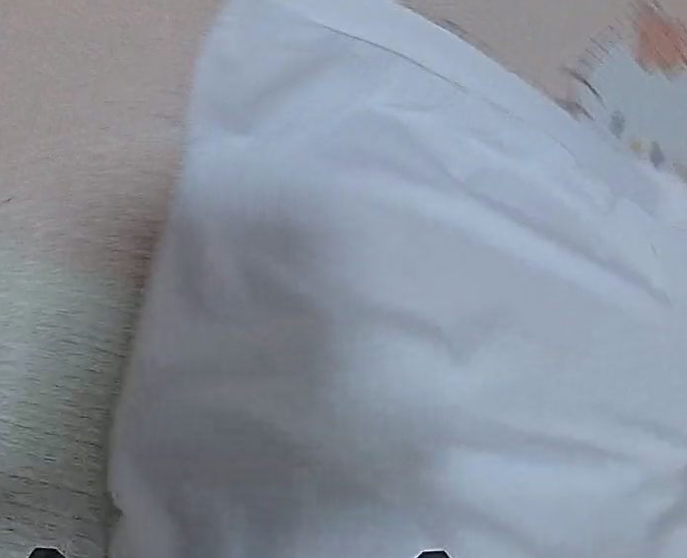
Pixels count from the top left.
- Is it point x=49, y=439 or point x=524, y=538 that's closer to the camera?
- It's point x=49, y=439.
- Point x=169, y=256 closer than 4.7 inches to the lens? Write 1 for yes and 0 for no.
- 0
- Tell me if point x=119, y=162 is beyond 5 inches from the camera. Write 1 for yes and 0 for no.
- 1
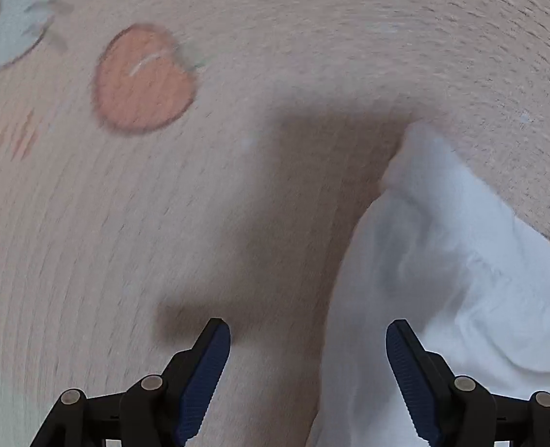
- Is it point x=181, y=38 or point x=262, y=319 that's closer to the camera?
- It's point x=262, y=319.
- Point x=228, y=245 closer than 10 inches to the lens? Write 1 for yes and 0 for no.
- 1
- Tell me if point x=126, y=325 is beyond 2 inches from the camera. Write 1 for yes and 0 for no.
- 1
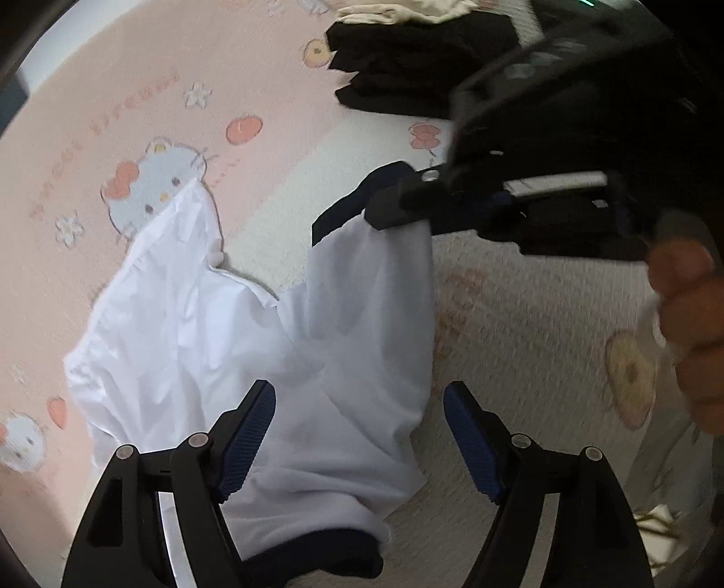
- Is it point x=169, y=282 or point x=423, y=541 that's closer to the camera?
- It's point x=423, y=541.
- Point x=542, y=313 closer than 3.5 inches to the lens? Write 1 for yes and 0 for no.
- 0
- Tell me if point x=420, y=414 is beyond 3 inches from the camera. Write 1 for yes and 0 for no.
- 1
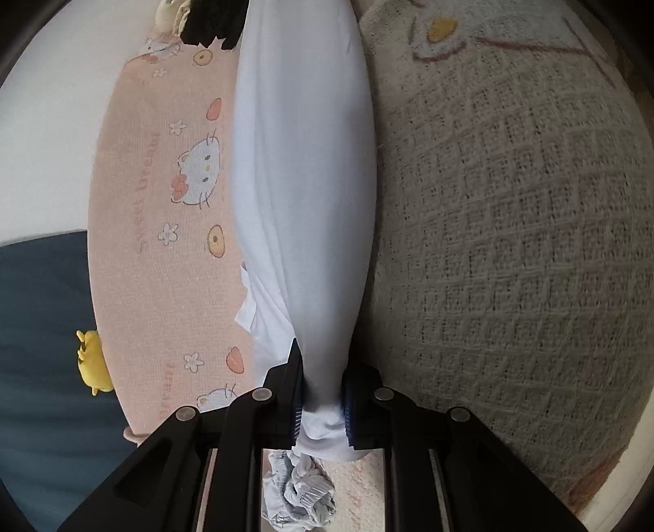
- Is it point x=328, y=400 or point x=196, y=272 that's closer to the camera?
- It's point x=328, y=400.
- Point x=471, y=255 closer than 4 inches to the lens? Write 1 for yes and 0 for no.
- 1
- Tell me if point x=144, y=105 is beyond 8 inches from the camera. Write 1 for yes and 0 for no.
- 1
